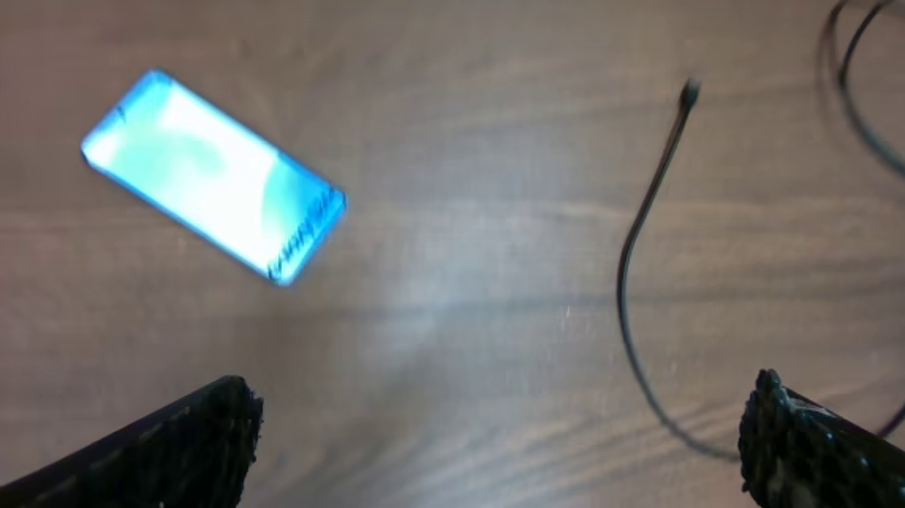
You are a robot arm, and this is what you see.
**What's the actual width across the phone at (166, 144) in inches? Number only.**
3.0

